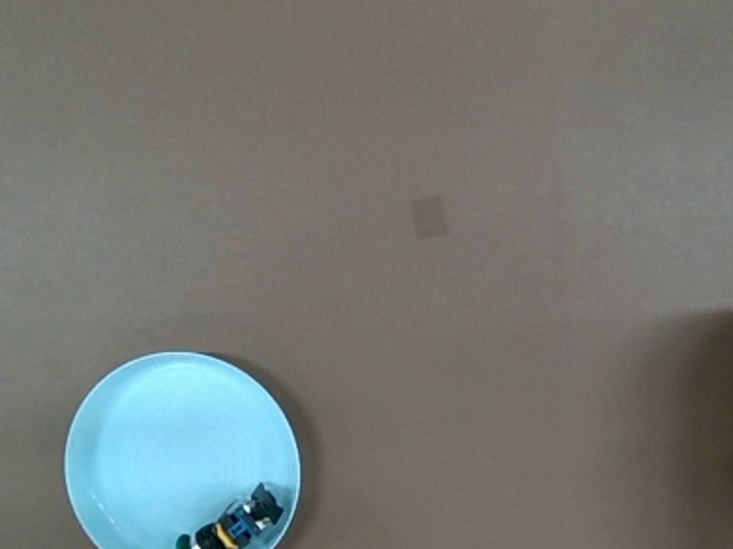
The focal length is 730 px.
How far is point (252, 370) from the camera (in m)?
0.57
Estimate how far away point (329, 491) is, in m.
0.57
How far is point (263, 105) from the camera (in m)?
0.55
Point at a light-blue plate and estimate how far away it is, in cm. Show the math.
Location: (177, 435)
Opposite edges: (66, 469), (299, 469)
Size in the image = 299 - 66 = 233 px
Physical size ≈ 18.5 cm
Depth = focal length · physical size / size in the image = 730 · 18.5 / 233 = 58.0 cm
